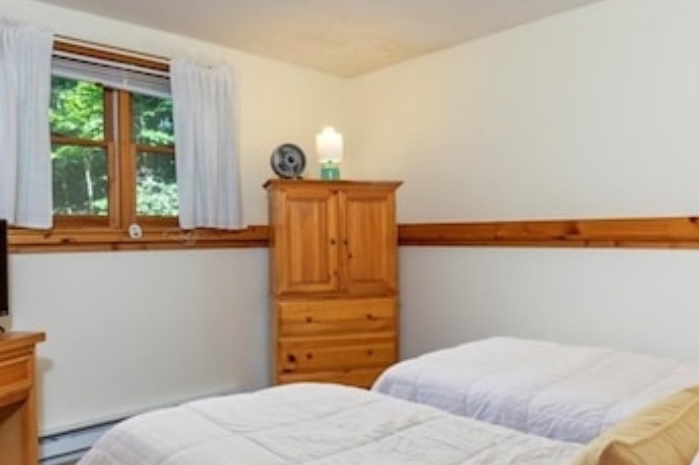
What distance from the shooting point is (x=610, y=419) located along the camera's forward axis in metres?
1.87

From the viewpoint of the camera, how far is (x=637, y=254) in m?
2.87

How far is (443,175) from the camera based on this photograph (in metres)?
3.81

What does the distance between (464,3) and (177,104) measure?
1.67m

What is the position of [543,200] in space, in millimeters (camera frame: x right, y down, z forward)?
(1081, -179, 3270)

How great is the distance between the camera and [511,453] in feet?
5.03

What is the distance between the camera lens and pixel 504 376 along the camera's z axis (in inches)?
90.0

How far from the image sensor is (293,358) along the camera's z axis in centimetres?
341

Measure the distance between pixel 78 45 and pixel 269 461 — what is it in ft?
8.51

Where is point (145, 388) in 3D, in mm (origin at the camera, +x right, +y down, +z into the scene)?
(-1123, 871, 3433)

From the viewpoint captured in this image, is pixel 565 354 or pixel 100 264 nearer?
pixel 565 354

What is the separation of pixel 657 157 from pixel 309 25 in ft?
6.36

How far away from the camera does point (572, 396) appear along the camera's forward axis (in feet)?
6.68

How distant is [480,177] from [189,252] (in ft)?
5.85

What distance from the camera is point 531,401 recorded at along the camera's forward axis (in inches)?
82.1

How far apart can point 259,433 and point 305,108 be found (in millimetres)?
2874

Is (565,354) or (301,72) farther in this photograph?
(301,72)

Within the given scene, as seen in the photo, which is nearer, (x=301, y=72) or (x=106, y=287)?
(x=106, y=287)

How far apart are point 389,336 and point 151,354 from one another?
136cm

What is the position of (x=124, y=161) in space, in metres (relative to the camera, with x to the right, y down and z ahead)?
(-1.22, -0.39, 3.41)

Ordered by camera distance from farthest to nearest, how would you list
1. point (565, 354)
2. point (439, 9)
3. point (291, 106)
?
1. point (291, 106)
2. point (439, 9)
3. point (565, 354)

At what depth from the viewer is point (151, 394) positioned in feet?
11.3

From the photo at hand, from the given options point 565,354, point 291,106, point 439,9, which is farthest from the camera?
point 291,106
